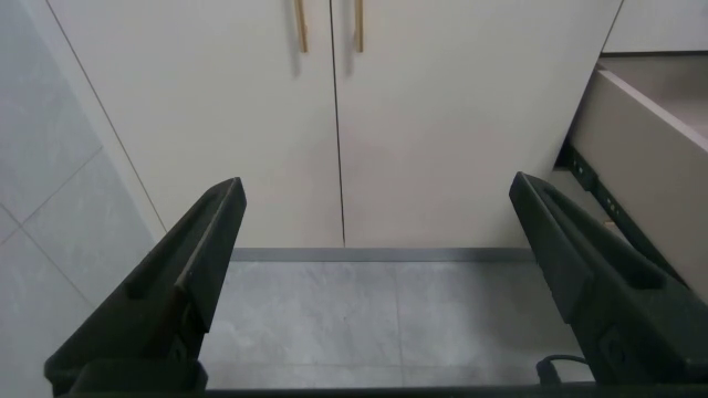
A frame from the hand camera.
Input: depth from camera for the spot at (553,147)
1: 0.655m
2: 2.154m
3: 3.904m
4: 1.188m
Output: 1
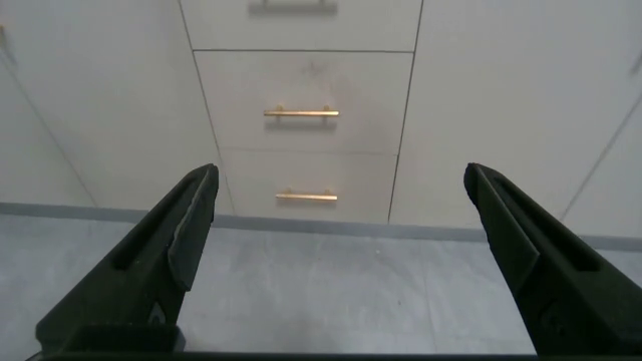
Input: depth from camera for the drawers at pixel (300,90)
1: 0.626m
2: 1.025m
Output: 1
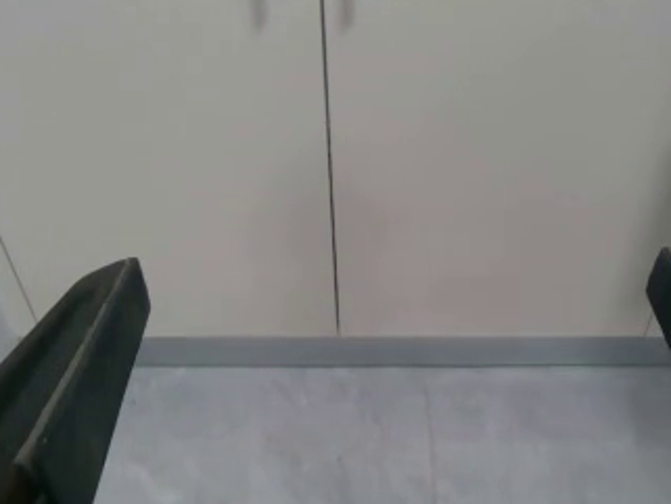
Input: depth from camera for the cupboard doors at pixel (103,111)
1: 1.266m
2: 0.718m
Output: 2
